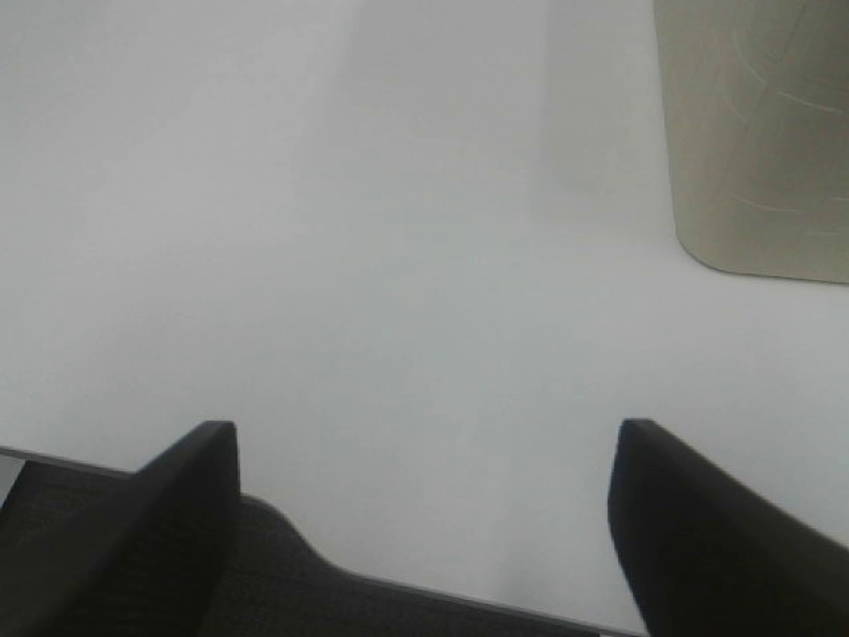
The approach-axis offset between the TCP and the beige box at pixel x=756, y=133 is 0.21 meters.
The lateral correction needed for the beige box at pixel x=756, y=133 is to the right.
